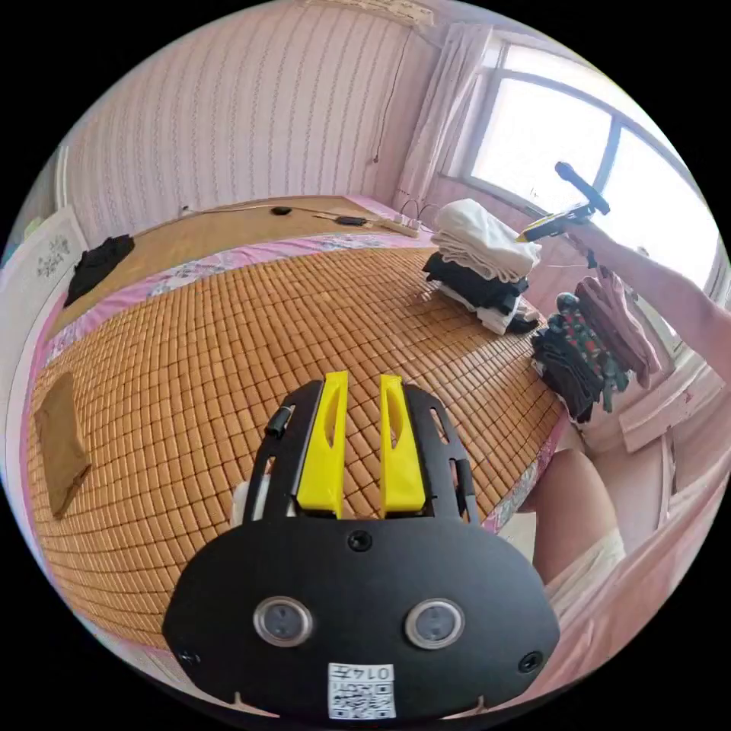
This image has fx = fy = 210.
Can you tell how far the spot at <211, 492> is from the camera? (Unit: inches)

6.1 inches

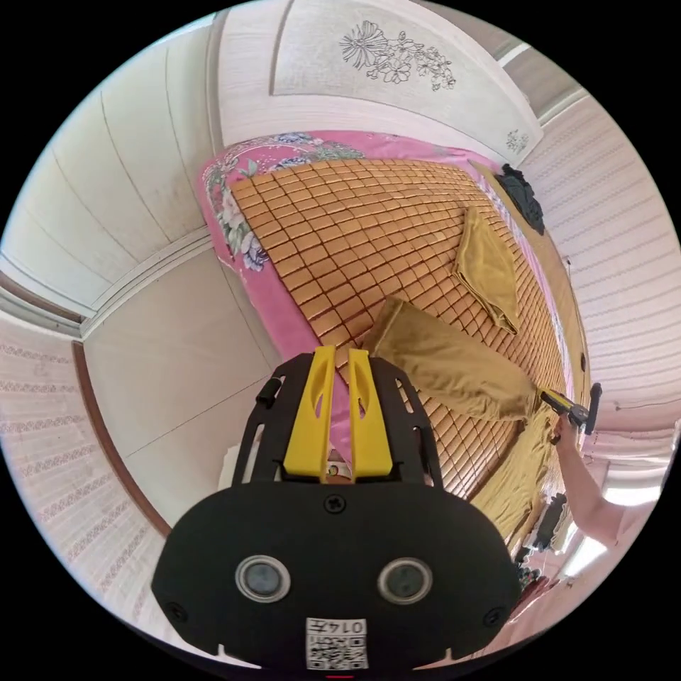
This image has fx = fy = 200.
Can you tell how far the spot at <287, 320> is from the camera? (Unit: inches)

11.1 inches

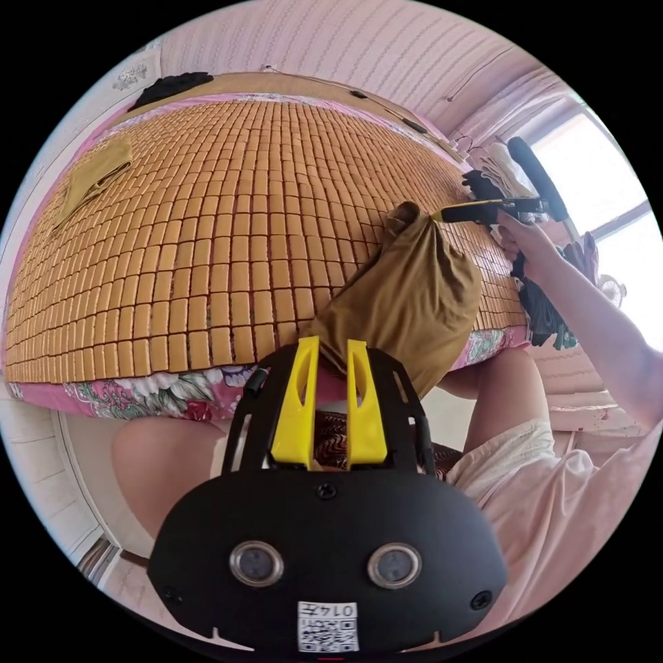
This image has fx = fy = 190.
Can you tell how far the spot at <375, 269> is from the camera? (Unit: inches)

10.6 inches

